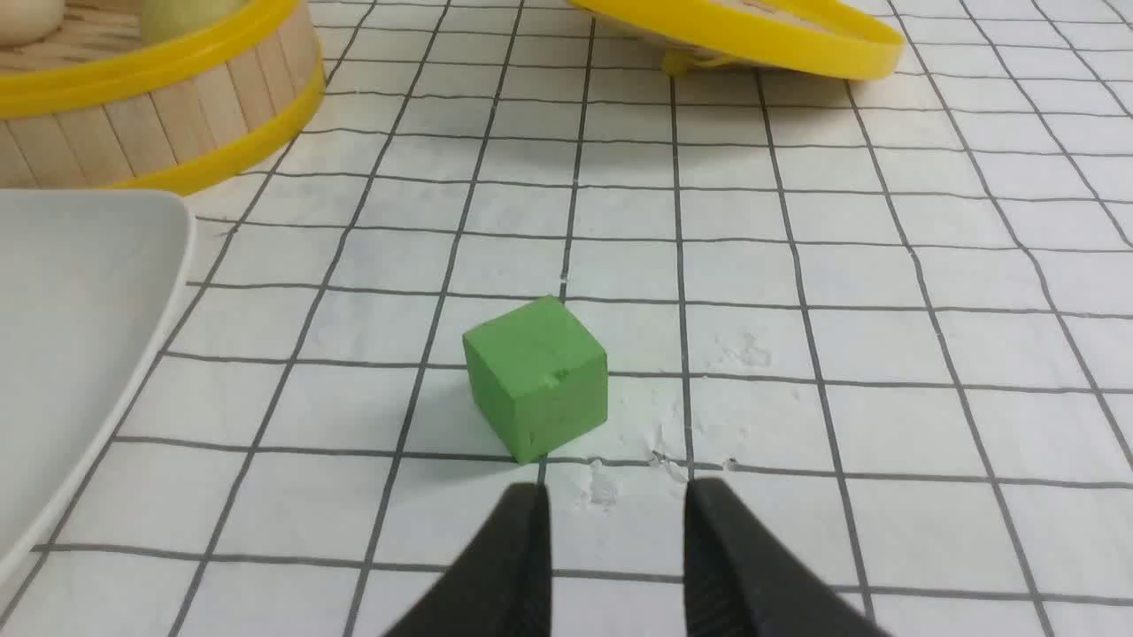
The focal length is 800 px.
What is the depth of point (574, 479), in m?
0.255
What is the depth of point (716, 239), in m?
0.343
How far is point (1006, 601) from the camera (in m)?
0.224
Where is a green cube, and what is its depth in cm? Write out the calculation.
Pixel: (533, 352)
Edge pixels: (507, 314), (572, 438)
Size in the image = √((572 − 507)² + (438 − 314)²) = 140 px
Physical size ≈ 4.6 cm
Distance = focal length × physical size / size in the image = 800 × 4.6 / 140 = 26.3 cm
